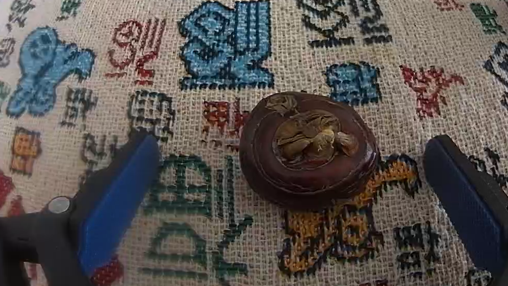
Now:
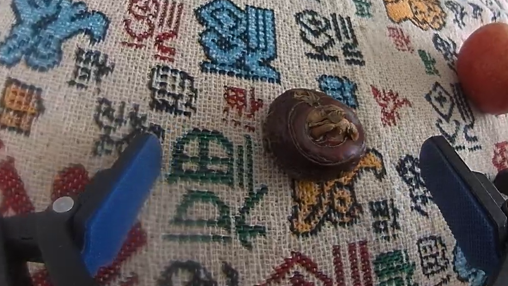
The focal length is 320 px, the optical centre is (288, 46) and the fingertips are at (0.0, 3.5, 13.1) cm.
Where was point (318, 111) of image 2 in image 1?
[293, 122]
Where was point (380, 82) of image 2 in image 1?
[415, 59]
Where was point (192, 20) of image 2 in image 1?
[174, 35]
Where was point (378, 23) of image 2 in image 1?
out of view
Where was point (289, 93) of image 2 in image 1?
[264, 102]
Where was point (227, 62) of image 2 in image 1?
[209, 73]
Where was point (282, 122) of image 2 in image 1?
[248, 141]
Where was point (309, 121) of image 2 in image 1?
[278, 137]
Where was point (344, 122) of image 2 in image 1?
[325, 133]
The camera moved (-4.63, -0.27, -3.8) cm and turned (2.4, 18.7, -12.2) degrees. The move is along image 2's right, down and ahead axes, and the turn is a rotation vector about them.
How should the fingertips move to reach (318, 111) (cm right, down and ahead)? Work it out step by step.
Match in image 1: (293, 122)
Lens distortion: small
Without the rotation = (293, 122) rotated by (-2.4, -18.7, 12.2) degrees = (166, 129)
Parallax in x = 166 - 318 = -152 px
Pixels from centre = 166 - 288 = -122 px
Depth = (focal length × move right - pixels from centre × move ahead) / parallax = (320 × (-4.63) - (-122) × (-3.8)) / (-152) = (-1481.6 - 463.6) / (-152) = -1945.2 / (-152) = 12.8 cm
Right of the camera = (x - centre x) × depth / focal length = (318 - 288) × 12.8 / 320 = 1.2 cm
Down from the camera = (y - centre y) × depth / focal length = (111 - 46) × 12.8 / 320 = 2.6 cm
Offset = (right, down, depth) - fingertips = (1.2, 2.6, 12.8) - (0.0, 3.5, 13.1) = (1.2, -0.9, -0.3) cm
Between the fingers? yes
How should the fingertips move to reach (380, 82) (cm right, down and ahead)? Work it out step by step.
Match in image 1: (415, 59)
Lens distortion: small
Without the rotation = (415, 59) rotated by (-2.4, -18.7, 12.2) degrees = (299, 85)
Parallax in x = 299 - 380 = -81 px
Pixels from centre = 299 - 288 = 11 px
Depth = (focal length × move right - pixels from centre × move ahead) / parallax = (320 × (-4.63) - 11 × (-3.8)) / (-81) = (-1481.6 - (-41.8)) / (-81) = -1439.8 / (-81) = 17.8 cm
Right of the camera ≈ 5.3 cm
Down from the camera ≈ 2.1 cm
Offset = (right, down, depth) - fingertips = (5.3, 2.1, 17.8) - (0.0, 3.5, 13.1) = (5.3, -1.4, 4.7) cm
Between the fingers? no
